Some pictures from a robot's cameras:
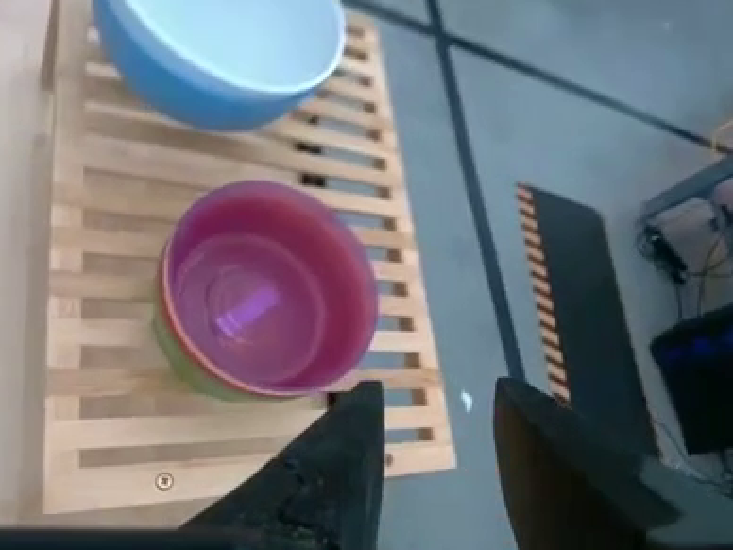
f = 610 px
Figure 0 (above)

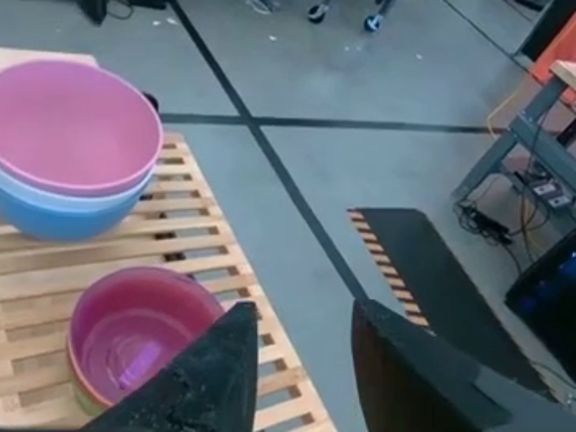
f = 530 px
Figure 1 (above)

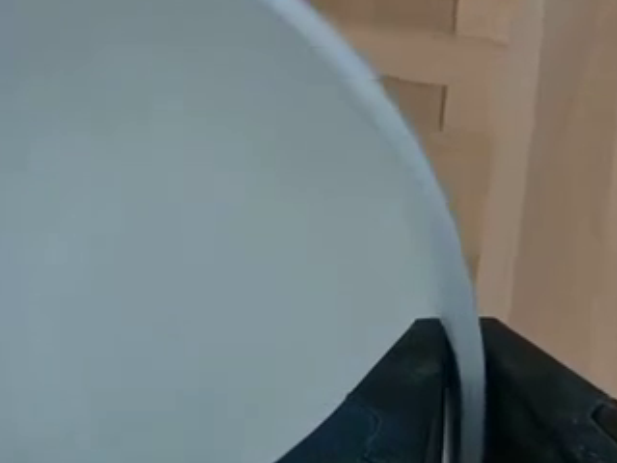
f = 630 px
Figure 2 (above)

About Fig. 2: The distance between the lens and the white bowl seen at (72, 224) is 0.144 m.
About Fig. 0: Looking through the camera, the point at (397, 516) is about 1.485 m away.
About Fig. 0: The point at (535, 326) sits 2.026 m from the camera.
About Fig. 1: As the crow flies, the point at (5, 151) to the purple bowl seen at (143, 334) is 0.193 m.
